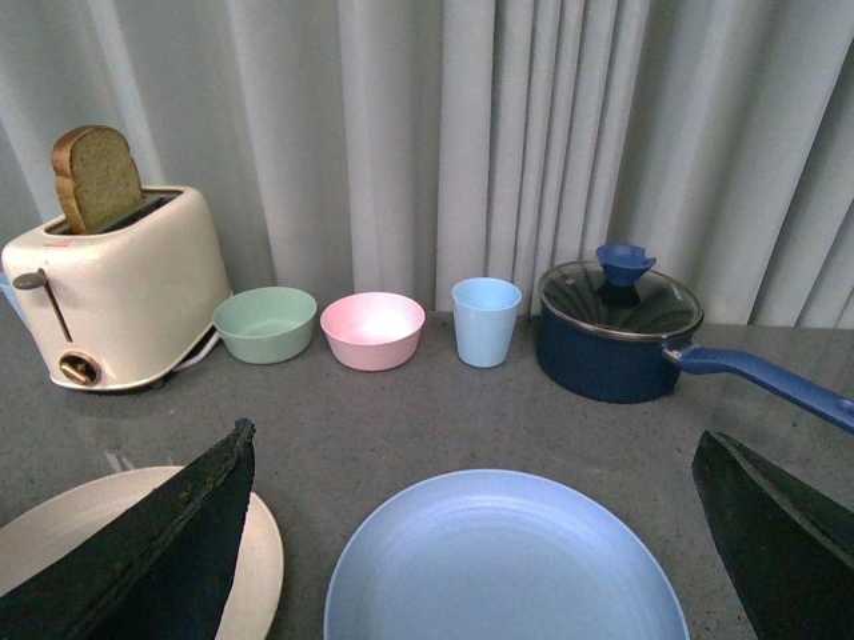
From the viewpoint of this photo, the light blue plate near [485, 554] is 38.4 cm away.
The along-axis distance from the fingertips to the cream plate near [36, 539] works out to 17.2 cm.
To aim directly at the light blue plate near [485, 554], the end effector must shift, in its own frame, down.
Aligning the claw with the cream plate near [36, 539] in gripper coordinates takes 28.7 cm left and 25.0 cm down.
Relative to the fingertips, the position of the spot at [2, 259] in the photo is higher.
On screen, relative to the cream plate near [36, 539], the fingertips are higher.
